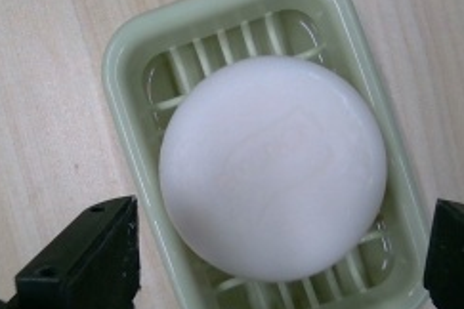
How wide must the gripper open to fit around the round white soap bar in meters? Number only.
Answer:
0.062
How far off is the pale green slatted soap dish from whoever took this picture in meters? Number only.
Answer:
0.133
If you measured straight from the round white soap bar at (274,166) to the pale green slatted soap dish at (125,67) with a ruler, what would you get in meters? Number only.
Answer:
0.061
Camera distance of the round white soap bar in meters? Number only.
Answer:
0.111
